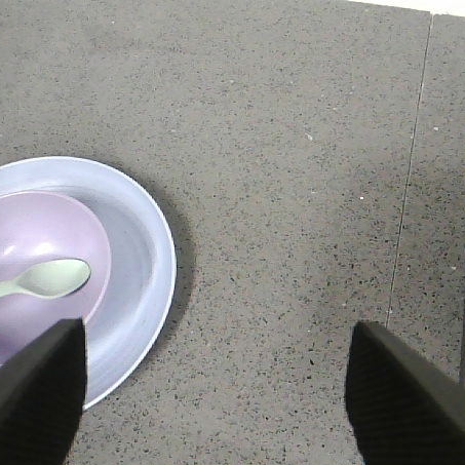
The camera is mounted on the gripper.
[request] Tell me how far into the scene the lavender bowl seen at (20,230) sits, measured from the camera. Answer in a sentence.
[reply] From the viewpoint of this photo, the lavender bowl seen at (20,230) is 16 inches away.
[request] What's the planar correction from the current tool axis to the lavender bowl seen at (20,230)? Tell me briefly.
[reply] Shift 6 inches left and 3 inches down.
